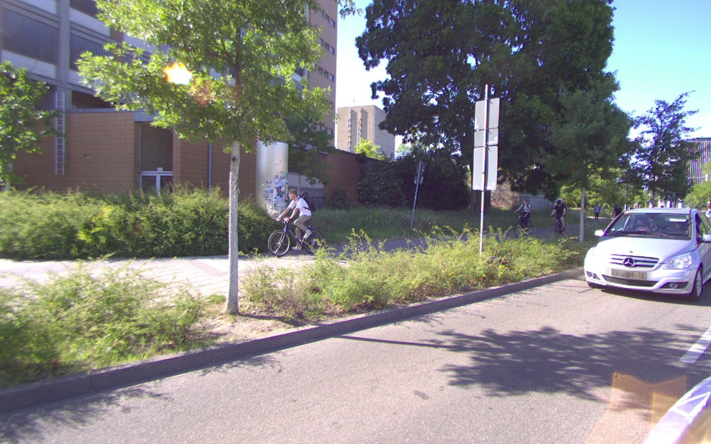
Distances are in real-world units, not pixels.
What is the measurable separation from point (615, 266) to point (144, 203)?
1076cm

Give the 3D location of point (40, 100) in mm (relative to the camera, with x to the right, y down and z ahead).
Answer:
(-9484, -3541, 12147)

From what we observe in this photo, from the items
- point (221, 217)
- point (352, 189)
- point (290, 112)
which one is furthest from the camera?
point (352, 189)

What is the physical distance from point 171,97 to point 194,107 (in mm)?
436

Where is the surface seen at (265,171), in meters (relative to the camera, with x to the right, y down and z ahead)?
(-2.65, -1.43, 11.79)

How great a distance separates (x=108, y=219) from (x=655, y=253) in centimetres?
1115

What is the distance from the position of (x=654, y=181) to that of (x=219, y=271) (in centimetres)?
2195

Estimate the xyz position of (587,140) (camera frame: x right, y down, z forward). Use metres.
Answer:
(7.06, -2.38, 12.05)

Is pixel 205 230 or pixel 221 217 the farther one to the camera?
pixel 221 217

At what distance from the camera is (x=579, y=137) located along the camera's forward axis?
472 inches

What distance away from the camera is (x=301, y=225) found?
10.6 m

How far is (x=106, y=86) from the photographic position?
4.64m

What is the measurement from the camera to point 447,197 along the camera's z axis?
35206 mm

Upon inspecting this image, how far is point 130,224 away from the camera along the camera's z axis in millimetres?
9712

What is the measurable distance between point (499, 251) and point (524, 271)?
49.7 inches

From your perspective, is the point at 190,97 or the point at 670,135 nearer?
the point at 190,97

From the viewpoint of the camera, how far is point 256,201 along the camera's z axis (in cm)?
1199

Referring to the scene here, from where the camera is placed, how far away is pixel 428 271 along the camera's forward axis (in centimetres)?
690

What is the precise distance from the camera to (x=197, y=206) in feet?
34.5

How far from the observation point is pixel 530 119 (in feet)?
68.8

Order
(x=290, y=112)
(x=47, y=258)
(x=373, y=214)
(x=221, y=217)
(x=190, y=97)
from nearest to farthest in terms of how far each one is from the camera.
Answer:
(x=190, y=97) < (x=290, y=112) < (x=47, y=258) < (x=221, y=217) < (x=373, y=214)

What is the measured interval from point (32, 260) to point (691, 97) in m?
27.4

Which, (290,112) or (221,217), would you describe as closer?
(290,112)
